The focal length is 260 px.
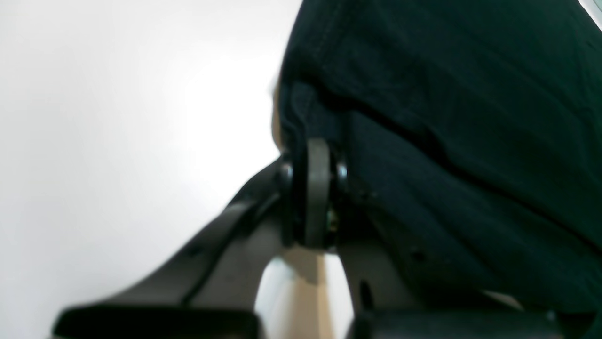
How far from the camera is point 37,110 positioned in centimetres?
10.9

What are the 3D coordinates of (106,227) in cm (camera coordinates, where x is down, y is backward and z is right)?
(2.3, -10.6, -8.3)

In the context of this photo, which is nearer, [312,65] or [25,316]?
[25,316]

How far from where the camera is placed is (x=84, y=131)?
11.2cm

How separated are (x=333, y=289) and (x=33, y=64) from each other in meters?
0.18

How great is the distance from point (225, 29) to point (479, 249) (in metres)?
0.20

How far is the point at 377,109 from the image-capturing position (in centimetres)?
15.4

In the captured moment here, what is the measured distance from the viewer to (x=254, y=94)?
0.14 m

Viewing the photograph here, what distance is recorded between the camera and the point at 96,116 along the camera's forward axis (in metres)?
0.12

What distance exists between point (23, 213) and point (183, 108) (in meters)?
0.08

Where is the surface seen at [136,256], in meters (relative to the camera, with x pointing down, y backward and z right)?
(0.035, -0.106, -0.071)

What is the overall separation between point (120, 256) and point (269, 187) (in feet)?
0.23

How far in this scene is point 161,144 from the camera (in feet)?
0.39

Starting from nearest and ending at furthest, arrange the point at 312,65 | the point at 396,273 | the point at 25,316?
1. the point at 396,273
2. the point at 25,316
3. the point at 312,65

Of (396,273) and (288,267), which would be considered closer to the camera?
(396,273)

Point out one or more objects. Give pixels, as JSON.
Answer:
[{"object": "T-shirt", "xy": [447, 117]}]

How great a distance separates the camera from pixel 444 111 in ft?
0.56

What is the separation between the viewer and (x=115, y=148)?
114 mm
